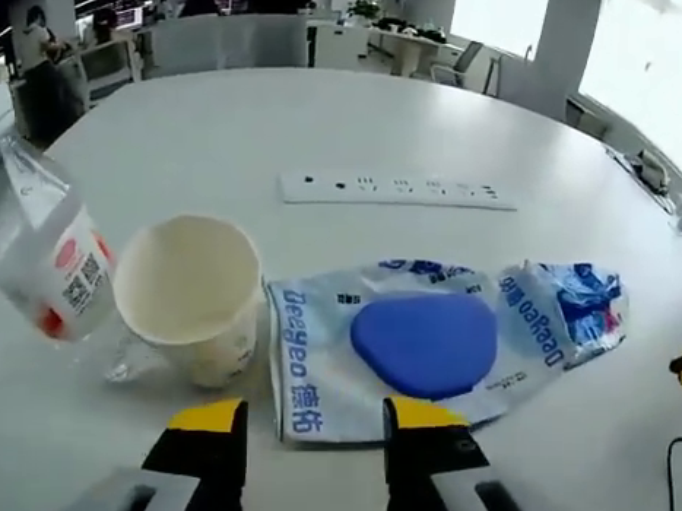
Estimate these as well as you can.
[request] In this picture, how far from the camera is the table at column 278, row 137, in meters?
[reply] 0.378 meters
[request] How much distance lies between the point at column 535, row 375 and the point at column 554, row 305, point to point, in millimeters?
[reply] 59 millimeters
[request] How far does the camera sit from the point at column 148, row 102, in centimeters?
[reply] 47.8 centimeters
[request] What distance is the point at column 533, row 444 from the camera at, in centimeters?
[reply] 15.0 centimeters
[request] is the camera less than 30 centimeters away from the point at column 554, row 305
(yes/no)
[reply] Yes
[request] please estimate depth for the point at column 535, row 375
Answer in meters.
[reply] 0.173 meters
